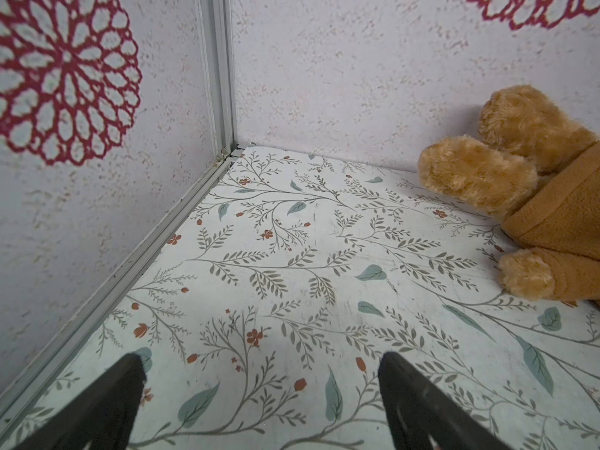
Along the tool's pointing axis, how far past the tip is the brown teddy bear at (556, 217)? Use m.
0.148 meters along the approach axis.
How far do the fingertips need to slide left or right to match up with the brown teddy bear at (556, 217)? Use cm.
Maybe 26.9 centimeters to the right.
